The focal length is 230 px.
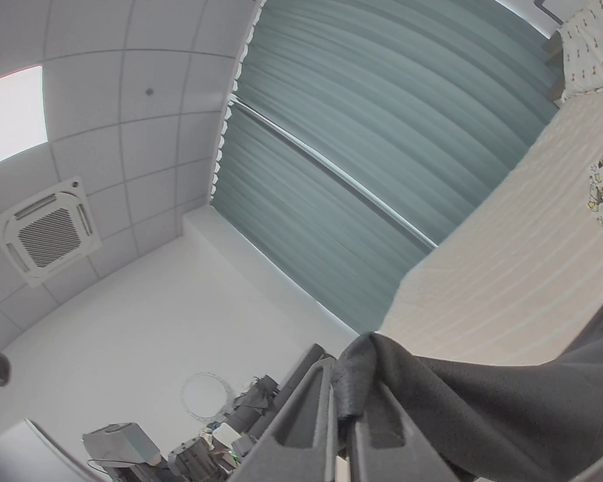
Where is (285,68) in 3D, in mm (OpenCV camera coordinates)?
(-190, -1555, 1773)

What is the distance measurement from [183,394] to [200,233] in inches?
75.64

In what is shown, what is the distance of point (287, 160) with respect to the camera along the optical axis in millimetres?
2196

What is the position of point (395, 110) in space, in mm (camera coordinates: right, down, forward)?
(669, -976, 1440)

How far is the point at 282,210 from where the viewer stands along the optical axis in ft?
8.27

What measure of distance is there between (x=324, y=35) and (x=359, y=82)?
53.1cm

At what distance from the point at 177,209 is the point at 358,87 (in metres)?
2.58

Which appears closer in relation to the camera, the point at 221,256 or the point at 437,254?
the point at 437,254

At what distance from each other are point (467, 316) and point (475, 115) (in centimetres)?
139.2

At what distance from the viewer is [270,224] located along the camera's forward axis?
8.929ft

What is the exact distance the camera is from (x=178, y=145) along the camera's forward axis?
2217 mm

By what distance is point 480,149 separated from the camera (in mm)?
1208

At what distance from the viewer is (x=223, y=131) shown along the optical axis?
253.7 cm

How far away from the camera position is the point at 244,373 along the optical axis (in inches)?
90.43

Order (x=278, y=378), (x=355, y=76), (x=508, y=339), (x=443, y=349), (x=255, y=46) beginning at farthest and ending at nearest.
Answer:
(x=278, y=378) → (x=255, y=46) → (x=355, y=76) → (x=443, y=349) → (x=508, y=339)

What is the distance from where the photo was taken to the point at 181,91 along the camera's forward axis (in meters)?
1.79

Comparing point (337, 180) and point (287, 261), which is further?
point (287, 261)

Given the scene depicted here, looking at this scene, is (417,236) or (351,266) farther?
(351,266)

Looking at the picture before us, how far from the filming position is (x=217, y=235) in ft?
9.83

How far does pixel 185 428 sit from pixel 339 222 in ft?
8.56

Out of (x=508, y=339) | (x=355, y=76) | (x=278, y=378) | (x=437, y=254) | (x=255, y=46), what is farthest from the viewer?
(x=278, y=378)

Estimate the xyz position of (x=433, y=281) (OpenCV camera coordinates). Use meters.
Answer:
(0.692, 0.215, 1.057)

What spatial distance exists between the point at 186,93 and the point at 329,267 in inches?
90.92
